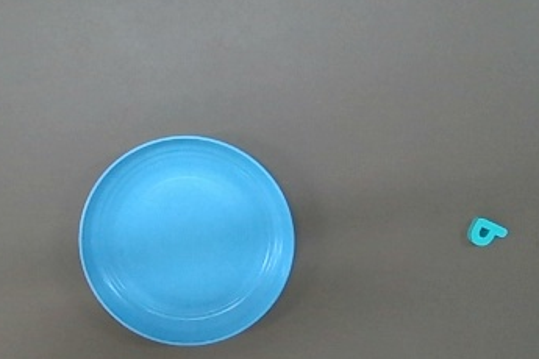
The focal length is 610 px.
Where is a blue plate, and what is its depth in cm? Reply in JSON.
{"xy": [186, 241], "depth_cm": 57.5}
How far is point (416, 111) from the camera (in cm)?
55.9
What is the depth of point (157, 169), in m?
0.566
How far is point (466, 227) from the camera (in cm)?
57.1
